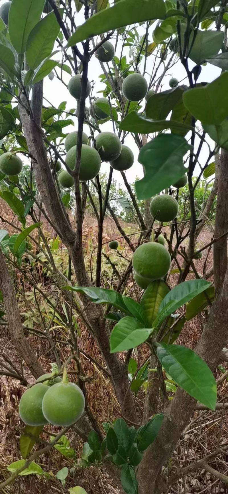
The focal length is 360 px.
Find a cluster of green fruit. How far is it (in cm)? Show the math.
Location: (52, 402)
Edges: (18, 407), (84, 398)
Size in the image = √((84 − 18)² + (407 − 398)²) = 67 px
Actual size ≈ 10.9 cm
Depth = focal length × actual size / size in the image = 360 × 10.9 / 67 = 58.6 cm
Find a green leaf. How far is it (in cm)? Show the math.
Location: (189, 372)
Edges: (161, 343), (215, 403)
Size in the image = √((215 − 161)² + (403 − 343)²) = 81 px
Actual size ≈ 10.6 cm
Depth = focal length × actual size / size in the image = 360 × 10.6 / 81 = 47.1 cm
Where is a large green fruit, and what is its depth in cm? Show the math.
Location: (63, 404)
Edges: (50, 423), (76, 384)
Size in the image = √((76 − 50)² + (423 − 384)²) = 47 px
Actual size ≈ 7.6 cm
Depth = focal length × actual size / size in the image = 360 × 7.6 / 47 = 58.2 cm
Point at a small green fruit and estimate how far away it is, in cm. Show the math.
Location: (33, 405)
Edges: (30, 425), (38, 383)
Size in the image = √((38 − 30)² + (425 − 383)²) = 43 px
Actual size ≈ 7.6 cm
Depth = focal length × actual size / size in the image = 360 × 7.6 / 43 = 63.6 cm
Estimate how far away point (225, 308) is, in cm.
62.3
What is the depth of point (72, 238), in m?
0.788
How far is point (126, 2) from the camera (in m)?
0.447
